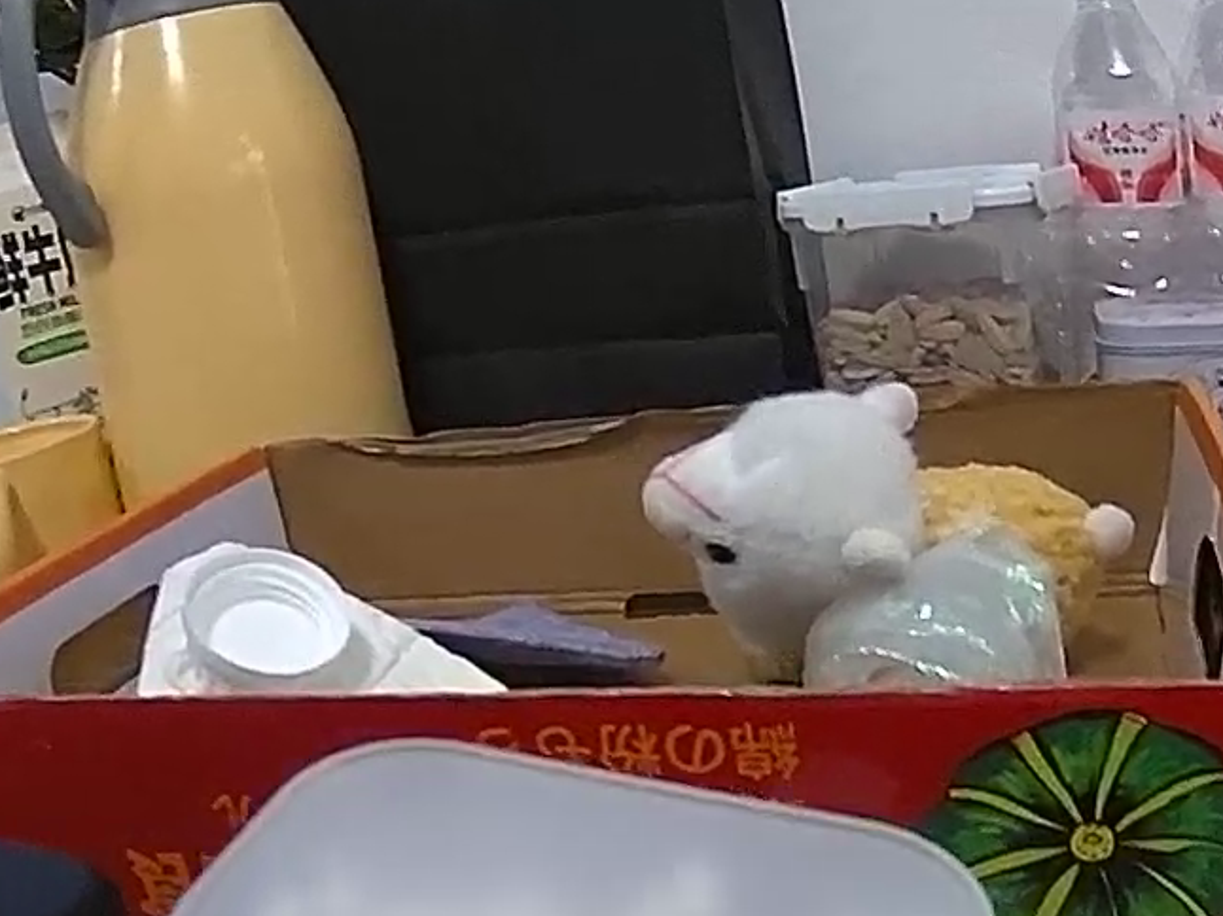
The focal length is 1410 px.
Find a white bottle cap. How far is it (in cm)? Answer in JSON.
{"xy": [271, 621], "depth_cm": 32.9}
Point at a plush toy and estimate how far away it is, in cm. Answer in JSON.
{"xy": [807, 502], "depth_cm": 30.0}
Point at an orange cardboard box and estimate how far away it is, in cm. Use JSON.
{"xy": [1123, 809], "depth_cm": 22.1}
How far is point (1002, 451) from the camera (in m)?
0.422
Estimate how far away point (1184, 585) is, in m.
0.368
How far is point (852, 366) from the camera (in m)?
0.605
